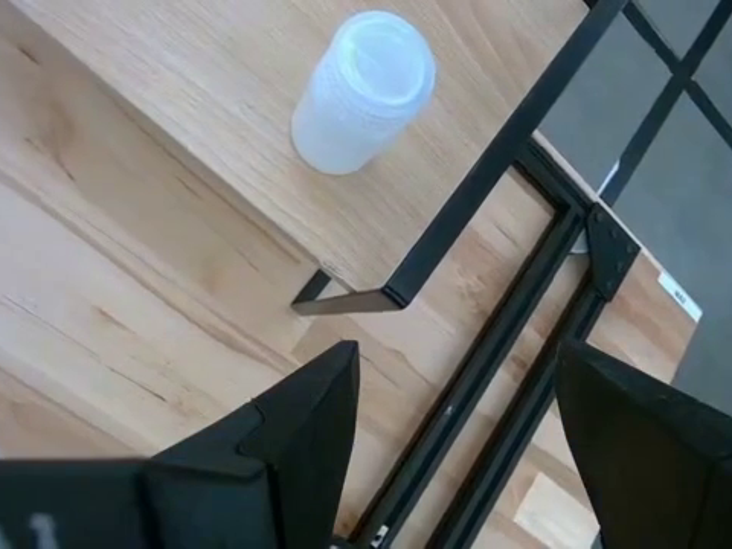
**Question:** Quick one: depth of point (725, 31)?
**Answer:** roughly 166.7 centimetres

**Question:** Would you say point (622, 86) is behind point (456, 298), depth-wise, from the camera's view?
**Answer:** yes

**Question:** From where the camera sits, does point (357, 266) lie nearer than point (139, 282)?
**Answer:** yes

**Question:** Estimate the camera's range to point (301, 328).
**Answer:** roughly 33.8 centimetres

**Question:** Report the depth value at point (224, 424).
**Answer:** roughly 7.0 centimetres

